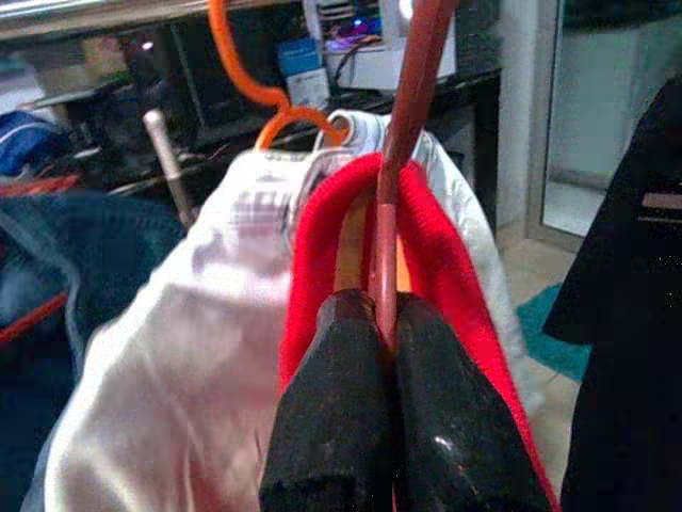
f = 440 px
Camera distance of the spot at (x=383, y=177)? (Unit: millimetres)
About 104 mm.
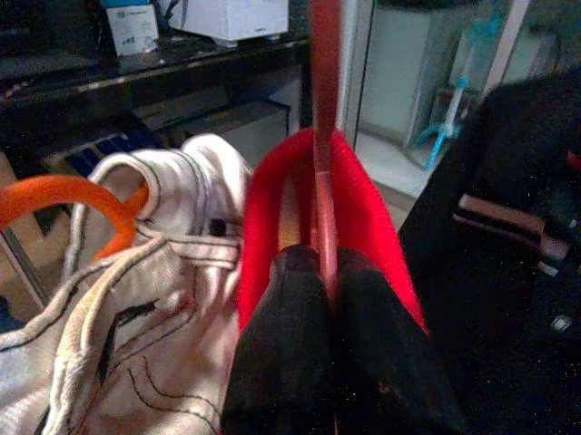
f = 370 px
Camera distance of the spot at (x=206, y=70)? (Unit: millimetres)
About 759 mm.
